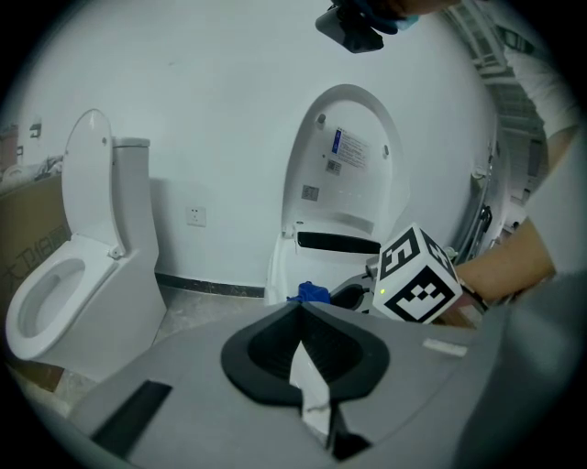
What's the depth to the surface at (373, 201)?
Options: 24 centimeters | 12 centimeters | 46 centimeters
46 centimeters
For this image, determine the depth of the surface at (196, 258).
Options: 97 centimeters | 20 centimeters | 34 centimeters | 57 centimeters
57 centimeters
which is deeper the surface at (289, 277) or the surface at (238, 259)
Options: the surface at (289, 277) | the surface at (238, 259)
the surface at (238, 259)
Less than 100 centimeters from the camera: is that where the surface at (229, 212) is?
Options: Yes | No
Yes
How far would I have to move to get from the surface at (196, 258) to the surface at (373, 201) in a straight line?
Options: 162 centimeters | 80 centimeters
80 centimeters
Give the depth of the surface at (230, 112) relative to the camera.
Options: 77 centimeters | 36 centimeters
36 centimeters
